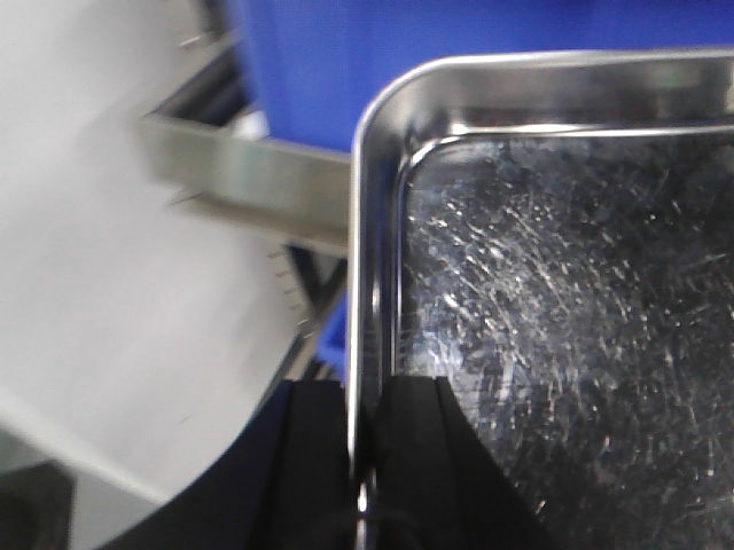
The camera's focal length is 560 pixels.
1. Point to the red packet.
Not in frame
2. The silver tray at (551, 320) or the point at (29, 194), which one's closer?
The silver tray at (551, 320)
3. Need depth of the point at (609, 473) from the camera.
13.9cm
